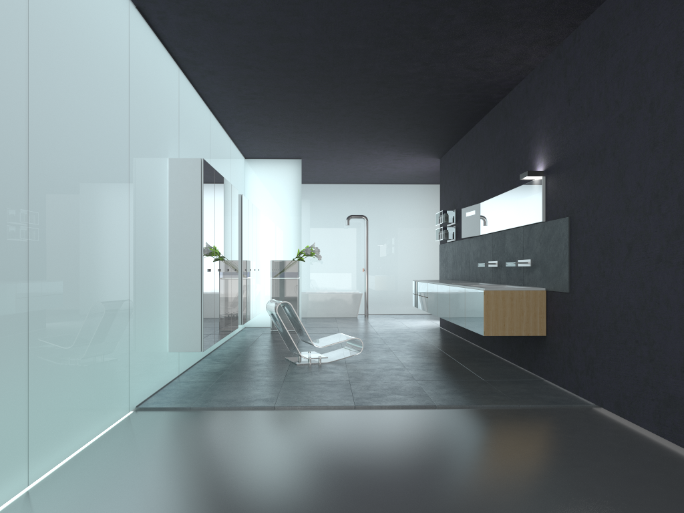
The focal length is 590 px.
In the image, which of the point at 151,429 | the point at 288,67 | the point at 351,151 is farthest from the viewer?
the point at 351,151

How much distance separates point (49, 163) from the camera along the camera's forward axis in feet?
12.6

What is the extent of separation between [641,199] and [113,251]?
441 cm

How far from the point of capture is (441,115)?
9.58m

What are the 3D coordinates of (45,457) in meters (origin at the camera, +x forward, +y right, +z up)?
(3.79, -1.90, -1.21)

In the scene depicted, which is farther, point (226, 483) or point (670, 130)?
point (670, 130)

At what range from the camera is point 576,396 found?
608 centimetres

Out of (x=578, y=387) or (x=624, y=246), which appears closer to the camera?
(x=624, y=246)

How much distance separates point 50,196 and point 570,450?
4022mm

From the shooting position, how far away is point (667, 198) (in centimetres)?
448

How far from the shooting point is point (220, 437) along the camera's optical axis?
4664mm

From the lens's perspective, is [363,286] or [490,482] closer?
[490,482]

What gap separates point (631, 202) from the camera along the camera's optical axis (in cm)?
501

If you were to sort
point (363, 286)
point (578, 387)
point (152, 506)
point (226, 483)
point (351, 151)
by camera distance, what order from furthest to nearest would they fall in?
point (363, 286), point (351, 151), point (578, 387), point (226, 483), point (152, 506)

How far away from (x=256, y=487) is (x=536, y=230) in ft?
16.3

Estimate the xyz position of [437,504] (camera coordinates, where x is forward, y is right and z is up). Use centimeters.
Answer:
(333, 53, -132)

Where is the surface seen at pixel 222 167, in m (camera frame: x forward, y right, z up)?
(10.30, -2.09, 1.76)

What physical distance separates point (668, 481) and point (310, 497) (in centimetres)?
223

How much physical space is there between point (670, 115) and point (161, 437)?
15.1 ft

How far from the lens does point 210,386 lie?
659cm

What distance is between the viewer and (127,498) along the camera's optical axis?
3.42m

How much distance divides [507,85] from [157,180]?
4800 millimetres

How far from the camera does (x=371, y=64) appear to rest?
718 centimetres
